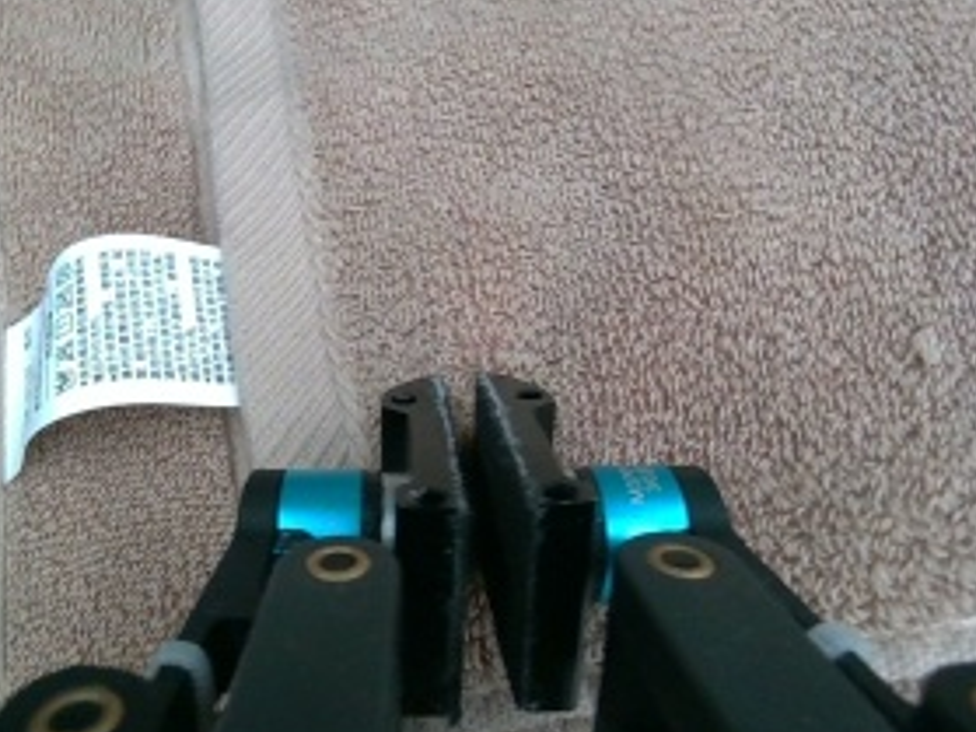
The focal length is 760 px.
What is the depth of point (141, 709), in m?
0.06
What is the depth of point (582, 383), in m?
0.13
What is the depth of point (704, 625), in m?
0.06
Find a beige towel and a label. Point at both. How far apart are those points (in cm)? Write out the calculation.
Beige towel: at (739, 211), depth ~ 14.4 cm
Label: at (120, 341), depth ~ 14.1 cm
Offset across the image ~ 11.9 cm
Depth offset = 14.4 - 14.1 = 0.3 cm
Straight-line distance = sqrt(offset across the image**2 + depth offset**2) = sqrt(11.9**2 + 0.3**2) = 11.9 cm
